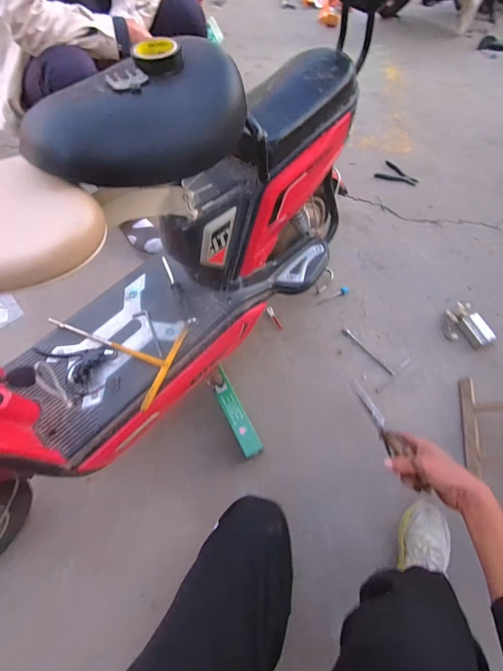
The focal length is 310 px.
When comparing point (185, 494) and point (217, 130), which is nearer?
point (217, 130)

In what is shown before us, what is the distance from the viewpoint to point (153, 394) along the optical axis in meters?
0.623

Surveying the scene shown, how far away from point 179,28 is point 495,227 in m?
1.269

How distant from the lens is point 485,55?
1646mm

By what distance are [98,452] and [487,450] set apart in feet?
3.086

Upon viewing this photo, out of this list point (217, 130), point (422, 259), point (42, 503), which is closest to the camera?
point (217, 130)

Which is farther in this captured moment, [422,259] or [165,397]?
[422,259]

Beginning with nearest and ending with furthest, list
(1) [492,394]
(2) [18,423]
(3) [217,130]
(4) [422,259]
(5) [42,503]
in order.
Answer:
1. (3) [217,130]
2. (2) [18,423]
3. (5) [42,503]
4. (1) [492,394]
5. (4) [422,259]

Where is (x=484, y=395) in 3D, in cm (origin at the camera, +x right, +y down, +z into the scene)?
(77.8, 19.5, 99.7)

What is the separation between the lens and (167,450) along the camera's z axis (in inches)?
35.69

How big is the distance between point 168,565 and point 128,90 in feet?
3.029

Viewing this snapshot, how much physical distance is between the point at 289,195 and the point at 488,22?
2.291m

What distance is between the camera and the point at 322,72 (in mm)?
556

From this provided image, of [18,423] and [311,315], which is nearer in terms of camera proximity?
[18,423]

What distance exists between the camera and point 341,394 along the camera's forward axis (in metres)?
0.904

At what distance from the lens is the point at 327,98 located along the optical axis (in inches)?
21.67

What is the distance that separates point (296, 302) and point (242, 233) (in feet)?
1.571

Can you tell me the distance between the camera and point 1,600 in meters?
0.771

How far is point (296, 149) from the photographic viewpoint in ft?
1.834

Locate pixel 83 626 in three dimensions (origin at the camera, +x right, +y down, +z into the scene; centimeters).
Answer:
(-35.1, 61.3, 73.5)

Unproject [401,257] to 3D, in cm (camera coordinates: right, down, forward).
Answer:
(55.5, -29.1, 109.4)

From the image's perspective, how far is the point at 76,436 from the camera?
597mm

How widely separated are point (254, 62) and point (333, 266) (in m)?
1.454
